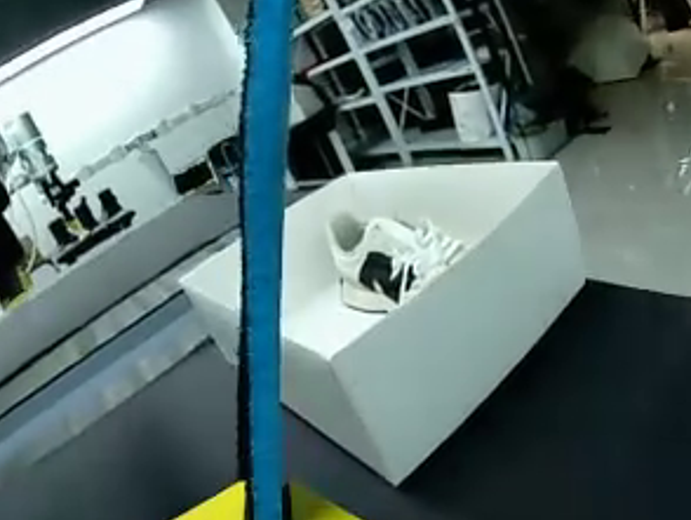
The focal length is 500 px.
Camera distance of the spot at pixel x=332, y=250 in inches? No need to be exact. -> ~26 in
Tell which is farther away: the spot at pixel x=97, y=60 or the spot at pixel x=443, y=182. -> the spot at pixel x=97, y=60
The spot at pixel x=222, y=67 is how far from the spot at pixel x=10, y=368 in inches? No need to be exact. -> ~165 in
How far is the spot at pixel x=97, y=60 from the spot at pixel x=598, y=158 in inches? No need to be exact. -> ~169 in
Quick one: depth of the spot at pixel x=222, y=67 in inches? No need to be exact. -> ~183 in
